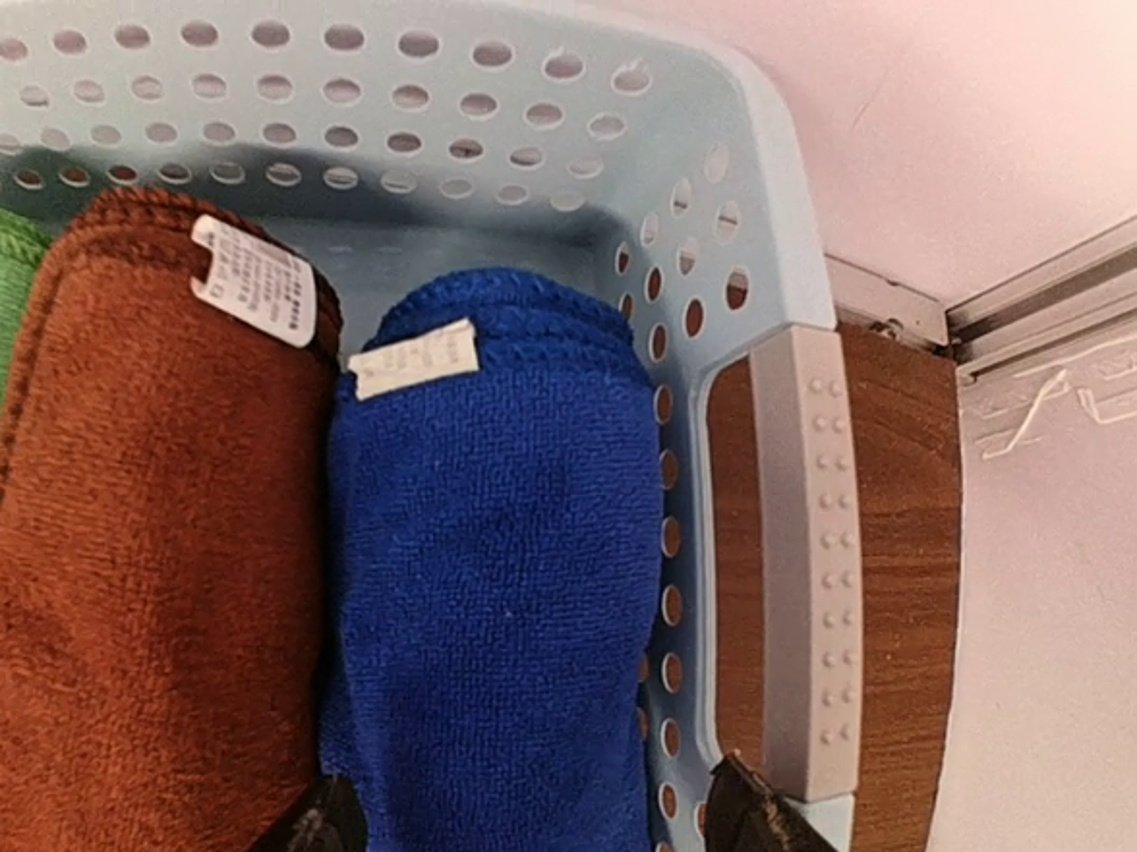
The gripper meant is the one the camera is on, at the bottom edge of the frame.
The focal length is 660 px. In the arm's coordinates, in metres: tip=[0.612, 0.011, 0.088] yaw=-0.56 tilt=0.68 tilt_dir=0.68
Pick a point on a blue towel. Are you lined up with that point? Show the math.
Blue towel: pixel (494, 501)
Going straight down, the gripper lands at: (526, 797)
Offset right in the picture ≈ -0.005 m
Offset up in the picture ≈ 0.050 m
Picture right, in the arm's axes = (cos(yaw), sin(yaw)) = (cos(-0.56), sin(-0.56)) = (0.847, -0.531)
Picture up, in the arm's axes = (-sin(yaw), cos(yaw)) = (0.531, 0.847)
Move = offset right × picture right + offset up × picture up = -0.005 × (0.847, -0.531) + 0.050 × (0.531, 0.847) = (0.022, 0.045) m
Target = tip + move = (0.612, 0.011) + (0.022, 0.045) = (0.634, 0.056) m
Distance to move = √(0.022² + 0.045²) = 0.050 m
Lined up (within 0.02 m)? 0.050 ≥ 0.02, so no
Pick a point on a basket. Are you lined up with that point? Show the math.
Basket: pixel (412, 140)
Going straight down, the gripper lands at: (526, 797)
Offset right in the picture ≈ -0.020 m
Offset up in the picture ≈ 0.140 m
Picture right, in the arm's axes = (cos(yaw), sin(yaw)) = (cos(-0.56), sin(-0.56)) = (0.847, -0.531)
Picture up, in the arm's axes = (-sin(yaw), cos(yaw)) = (0.531, 0.847)
Move = offset right × picture right + offset up × picture up = -0.020 × (0.847, -0.531) + 0.140 × (0.531, 0.847) = (0.057, 0.129) m
Target = tip + move = (0.612, 0.011) + (0.057, 0.129) = (0.669, 0.140) m
Distance to move = √(0.057² + 0.129²) = 0.141 m
Lined up (within 0.02 m)? 0.141 ≥ 0.02, so no
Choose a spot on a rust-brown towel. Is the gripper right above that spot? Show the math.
Rust-brown towel: pixel (120, 719)
Going straight down, the gripper lands at: (526, 797)
Offset right in the picture ≈ -0.064 m
Offset up in the picture ≈ 0.014 m
Picture right, in the arm's axes = (cos(yaw), sin(yaw)) = (cos(-0.56), sin(-0.56)) = (0.847, -0.531)
Picture up, in the arm's axes = (-sin(yaw), cos(yaw)) = (0.531, 0.847)
Move = offset right × picture right + offset up × picture up = -0.064 × (0.847, -0.531) + 0.014 × (0.531, 0.847) = (-0.047, 0.046) m
Target = tip + move = (0.612, 0.011) + (-0.047, 0.046) = (0.565, 0.057) m
Distance to move = √((-0.047)² + 0.046²) = 0.066 m
Lined up (within 0.02 m)? 0.066 ≥ 0.02, so no
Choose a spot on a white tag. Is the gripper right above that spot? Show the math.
White tag: pixel (262, 284)
Going straight down, the gripper lands at: (526, 797)
Offset right in the picture ≈ -0.046 m
Offset up in the picture ≈ 0.087 m
Picture right, in the arm's axes = (cos(yaw), sin(yaw)) = (cos(-0.56), sin(-0.56)) = (0.847, -0.531)
Picture up, in the arm's axes = (-sin(yaw), cos(yaw)) = (0.531, 0.847)
Move = offset right × picture right + offset up × picture up = -0.046 × (0.847, -0.531) + 0.087 × (0.531, 0.847) = (0.007, 0.098) m
Target = tip + move = (0.612, 0.011) + (0.007, 0.098) = (0.619, 0.109) m
Distance to move = √(0.007² + 0.098²) = 0.098 m
Lined up (within 0.02 m)? 0.098 ≥ 0.02, so no
